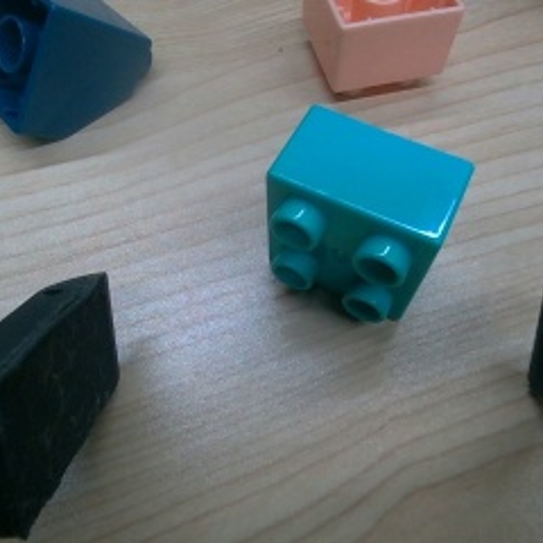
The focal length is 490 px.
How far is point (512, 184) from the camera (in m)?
0.123
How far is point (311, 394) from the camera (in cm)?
9.9
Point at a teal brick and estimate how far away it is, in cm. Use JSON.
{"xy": [367, 209], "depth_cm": 8.1}
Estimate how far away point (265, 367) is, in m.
0.102
